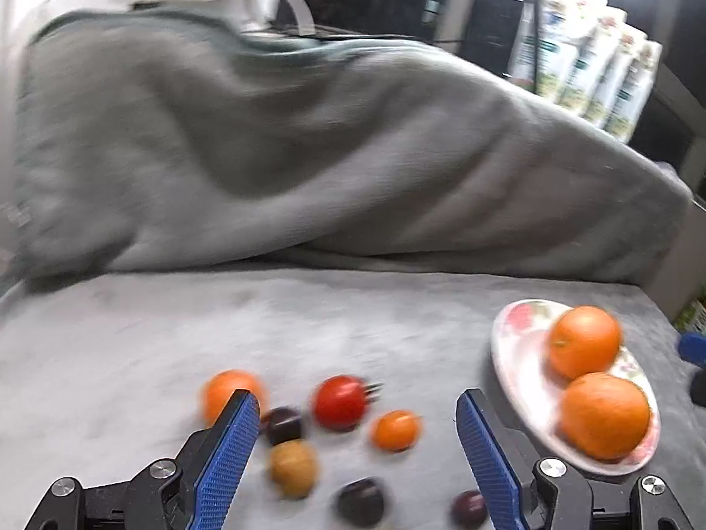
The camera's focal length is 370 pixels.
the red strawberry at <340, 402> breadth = 1.3 inches.
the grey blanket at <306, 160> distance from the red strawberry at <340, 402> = 7.0 inches.
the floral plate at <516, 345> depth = 11.1 inches.
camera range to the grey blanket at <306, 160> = 10.4 inches.
